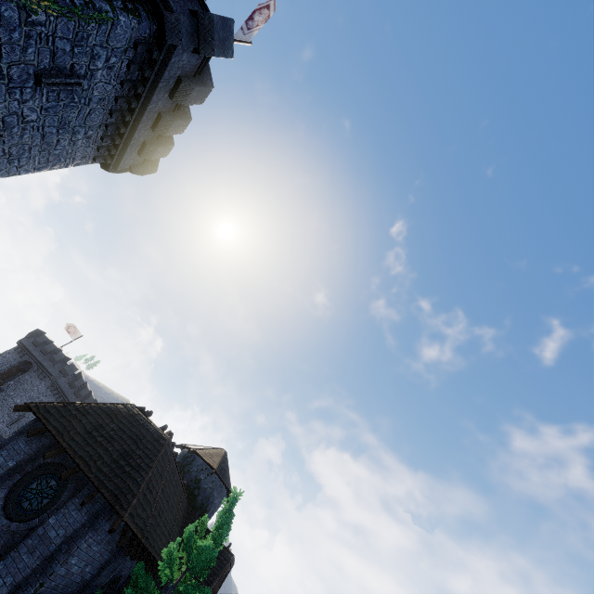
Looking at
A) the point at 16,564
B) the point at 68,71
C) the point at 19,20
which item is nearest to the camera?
the point at 19,20

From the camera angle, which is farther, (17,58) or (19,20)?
(17,58)

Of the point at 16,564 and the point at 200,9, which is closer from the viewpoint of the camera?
the point at 16,564

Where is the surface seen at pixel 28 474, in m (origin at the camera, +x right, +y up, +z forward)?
(-10.64, -7.04, 11.76)

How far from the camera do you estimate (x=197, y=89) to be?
14.3 m

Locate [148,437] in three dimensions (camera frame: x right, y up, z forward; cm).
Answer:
(-715, -679, 1434)

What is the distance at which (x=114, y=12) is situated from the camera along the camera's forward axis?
10156 mm

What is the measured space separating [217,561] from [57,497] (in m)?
14.0

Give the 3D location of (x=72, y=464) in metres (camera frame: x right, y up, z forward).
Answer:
(-9.17, -6.86, 12.16)

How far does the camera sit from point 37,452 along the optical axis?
12281 millimetres

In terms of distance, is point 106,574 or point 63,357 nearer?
point 106,574

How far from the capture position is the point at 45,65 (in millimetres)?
10352

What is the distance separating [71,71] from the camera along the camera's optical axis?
36.5 ft

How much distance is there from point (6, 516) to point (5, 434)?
1678 inches

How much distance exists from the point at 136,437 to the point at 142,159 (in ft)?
54.0

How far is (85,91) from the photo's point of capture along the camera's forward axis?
12305 mm

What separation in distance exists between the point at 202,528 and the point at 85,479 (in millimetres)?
5613

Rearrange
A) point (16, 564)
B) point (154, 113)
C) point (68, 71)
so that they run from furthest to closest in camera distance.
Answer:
point (154, 113) → point (68, 71) → point (16, 564)

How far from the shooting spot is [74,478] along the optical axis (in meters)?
11.8

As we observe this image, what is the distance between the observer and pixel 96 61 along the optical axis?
11.2m

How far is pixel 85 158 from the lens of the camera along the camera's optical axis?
54.7 feet

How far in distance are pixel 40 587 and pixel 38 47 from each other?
56.9ft

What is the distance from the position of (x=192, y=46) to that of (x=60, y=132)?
7.30m
